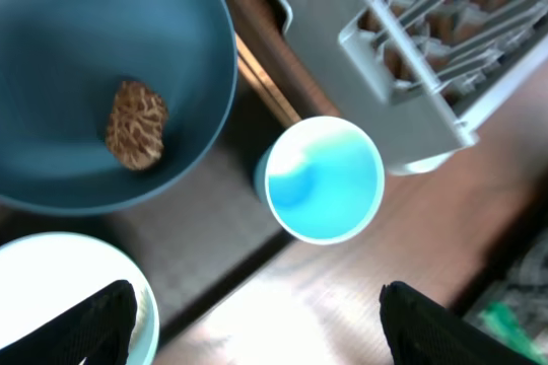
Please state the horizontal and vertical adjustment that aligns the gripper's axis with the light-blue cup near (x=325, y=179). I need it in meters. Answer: right by 0.052 m, down by 0.043 m
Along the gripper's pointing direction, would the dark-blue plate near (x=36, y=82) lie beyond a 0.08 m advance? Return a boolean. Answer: true
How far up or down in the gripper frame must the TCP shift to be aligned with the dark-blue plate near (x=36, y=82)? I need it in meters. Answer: up by 0.033 m
